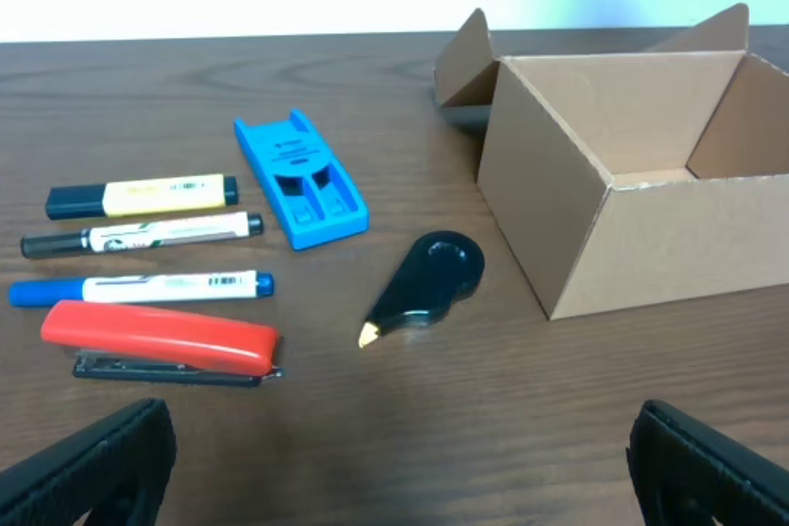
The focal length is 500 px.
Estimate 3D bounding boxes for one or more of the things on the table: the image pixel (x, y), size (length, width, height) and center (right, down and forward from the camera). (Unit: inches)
red stapler: [113, 341], [4.1, 0.9, 1.4], [-4.2, 1.7, 9.5] in
black teardrop-shaped object: [444, 268], [3.4, 1.7, 0.7], [0.7, 0.7, 11.3] in

